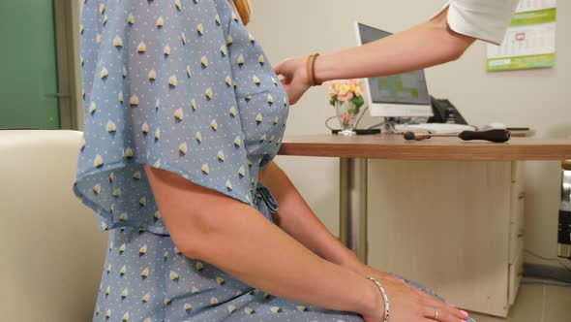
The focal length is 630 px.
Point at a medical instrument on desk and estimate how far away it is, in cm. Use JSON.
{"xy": [465, 136], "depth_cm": 139.3}
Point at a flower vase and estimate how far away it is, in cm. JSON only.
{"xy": [346, 116], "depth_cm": 207.3}
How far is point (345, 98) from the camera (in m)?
2.069
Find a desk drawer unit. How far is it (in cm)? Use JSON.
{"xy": [451, 228], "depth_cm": 193.5}
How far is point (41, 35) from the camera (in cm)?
287.8
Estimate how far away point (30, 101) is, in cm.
285.0
